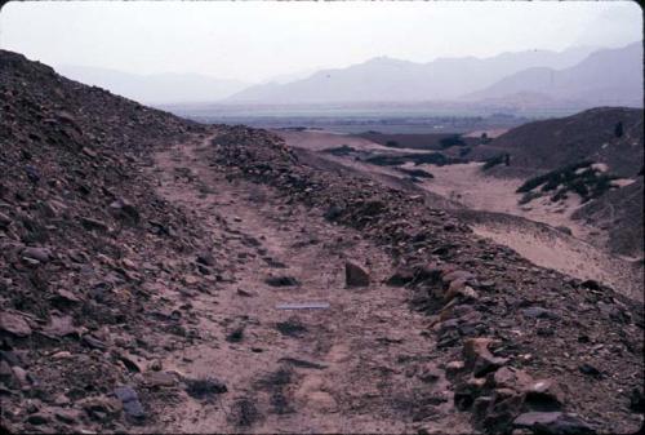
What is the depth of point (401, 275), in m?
10.289
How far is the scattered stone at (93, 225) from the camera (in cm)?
975.0
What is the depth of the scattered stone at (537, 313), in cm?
778.3
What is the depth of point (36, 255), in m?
7.697
